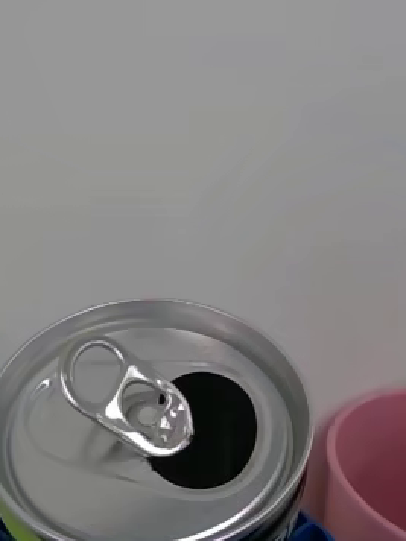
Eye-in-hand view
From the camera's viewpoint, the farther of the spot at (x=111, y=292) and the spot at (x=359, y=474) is the spot at (x=359, y=474).
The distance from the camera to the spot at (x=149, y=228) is 26.5 cm.
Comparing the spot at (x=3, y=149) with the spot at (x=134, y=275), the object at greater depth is the spot at (x=134, y=275).
